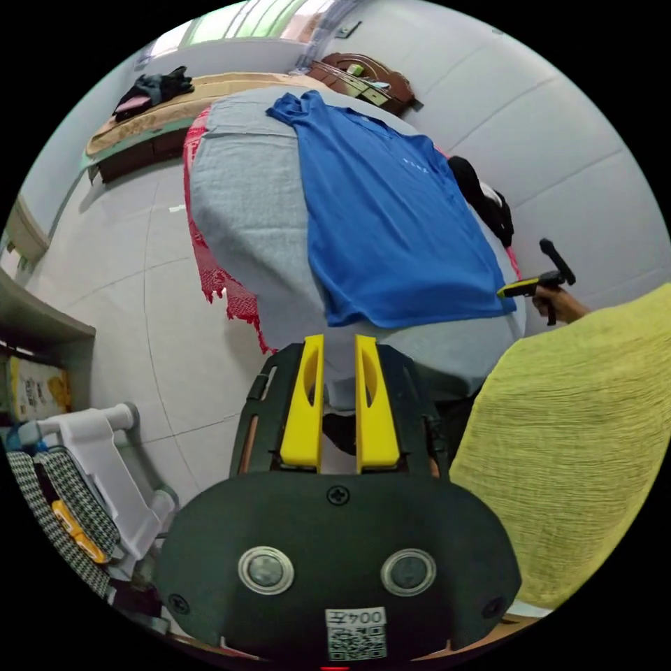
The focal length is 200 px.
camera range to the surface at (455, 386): 30.1 centimetres.
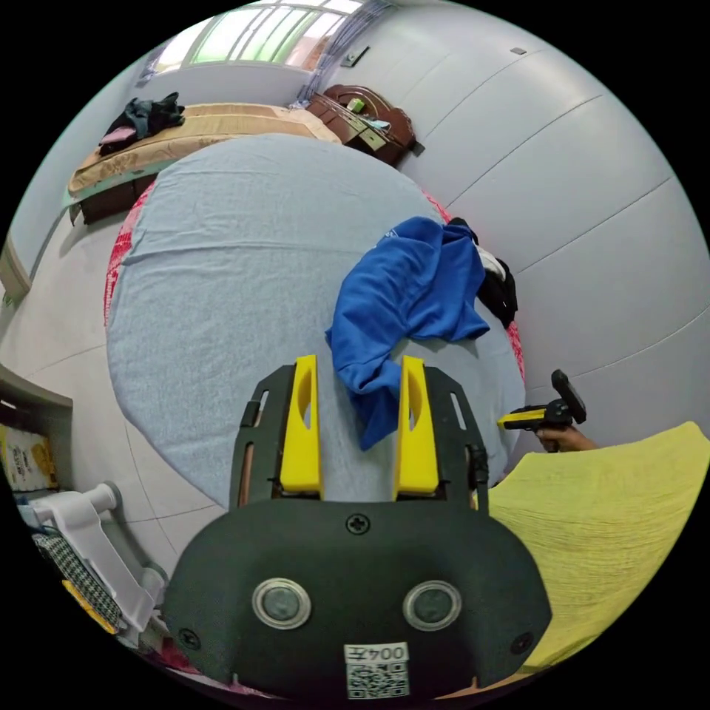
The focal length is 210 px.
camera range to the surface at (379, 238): 44.3 centimetres.
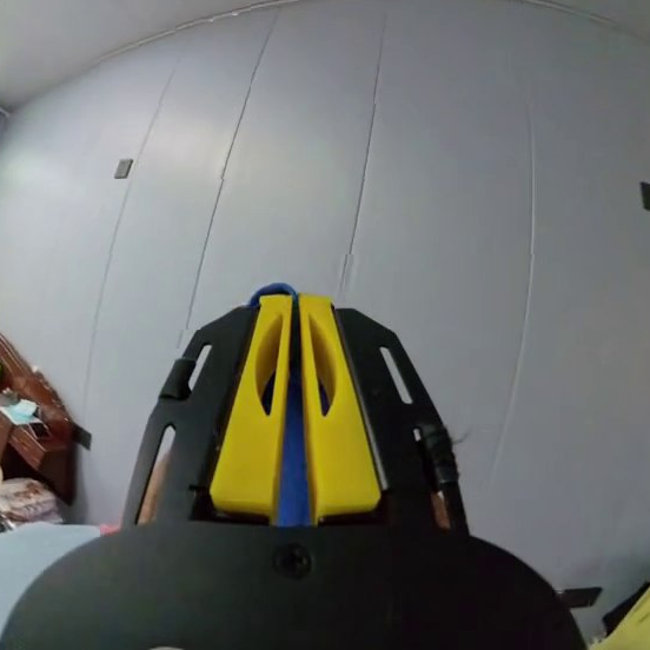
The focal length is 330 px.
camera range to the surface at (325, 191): 108.0 centimetres.
